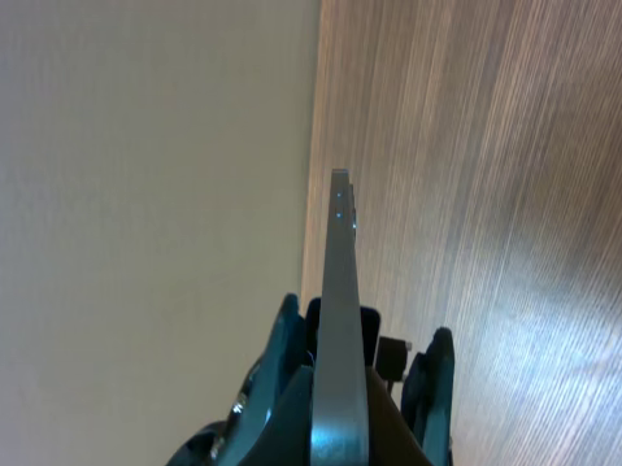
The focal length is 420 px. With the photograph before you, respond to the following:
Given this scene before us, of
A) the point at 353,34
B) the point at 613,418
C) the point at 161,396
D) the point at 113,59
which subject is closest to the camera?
the point at 613,418

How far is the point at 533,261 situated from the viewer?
0.33 meters

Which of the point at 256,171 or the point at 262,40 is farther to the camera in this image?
the point at 256,171

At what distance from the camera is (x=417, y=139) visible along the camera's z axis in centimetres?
39.6

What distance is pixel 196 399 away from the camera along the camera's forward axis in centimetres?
60.0

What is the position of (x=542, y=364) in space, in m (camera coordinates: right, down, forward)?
(0.193, 0.109, 0.338)

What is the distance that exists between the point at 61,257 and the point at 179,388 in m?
0.25

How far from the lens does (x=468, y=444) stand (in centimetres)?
42.3

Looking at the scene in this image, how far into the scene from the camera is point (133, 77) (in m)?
0.40

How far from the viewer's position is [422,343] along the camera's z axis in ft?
1.47

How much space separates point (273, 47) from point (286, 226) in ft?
0.73

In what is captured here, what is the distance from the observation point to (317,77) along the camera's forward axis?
50.2 centimetres

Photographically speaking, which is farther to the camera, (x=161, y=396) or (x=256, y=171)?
(x=161, y=396)

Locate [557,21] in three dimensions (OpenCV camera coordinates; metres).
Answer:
(0.169, -0.145, 0.276)

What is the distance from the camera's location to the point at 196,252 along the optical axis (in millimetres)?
509

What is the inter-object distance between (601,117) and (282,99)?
33.4 centimetres

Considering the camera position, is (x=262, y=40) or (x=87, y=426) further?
(x=87, y=426)

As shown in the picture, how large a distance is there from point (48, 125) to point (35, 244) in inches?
4.43

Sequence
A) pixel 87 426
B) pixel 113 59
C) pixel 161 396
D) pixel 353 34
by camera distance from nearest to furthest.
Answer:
pixel 113 59, pixel 353 34, pixel 87 426, pixel 161 396

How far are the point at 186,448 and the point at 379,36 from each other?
383 millimetres

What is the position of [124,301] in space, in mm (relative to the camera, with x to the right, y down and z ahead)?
(-206, 76, 480)

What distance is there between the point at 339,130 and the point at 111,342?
1.163 ft

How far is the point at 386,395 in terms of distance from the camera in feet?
0.25
